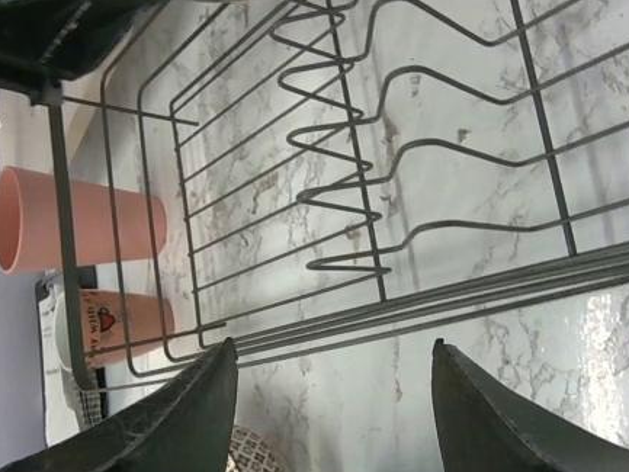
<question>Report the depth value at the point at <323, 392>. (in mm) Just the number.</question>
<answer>375</answer>
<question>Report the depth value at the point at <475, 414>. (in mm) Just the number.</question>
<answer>97</answer>
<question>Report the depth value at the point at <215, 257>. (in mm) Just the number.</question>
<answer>476</answer>
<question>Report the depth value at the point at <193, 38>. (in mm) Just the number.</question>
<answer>477</answer>
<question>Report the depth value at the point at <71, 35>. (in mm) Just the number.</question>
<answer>276</answer>
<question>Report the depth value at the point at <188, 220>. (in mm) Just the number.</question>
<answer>508</answer>
